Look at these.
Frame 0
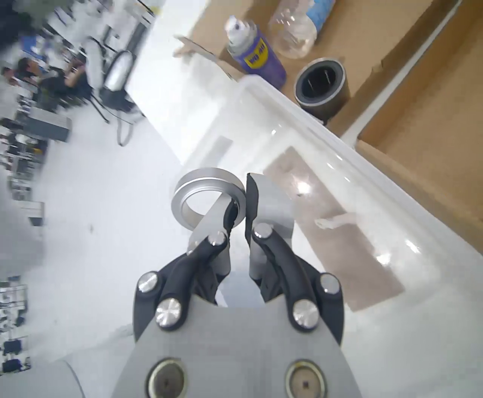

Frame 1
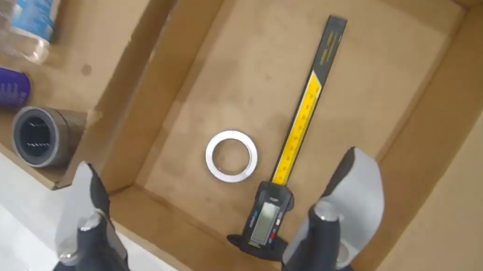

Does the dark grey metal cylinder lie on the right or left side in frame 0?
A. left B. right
B
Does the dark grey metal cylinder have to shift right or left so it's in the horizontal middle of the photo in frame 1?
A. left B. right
B
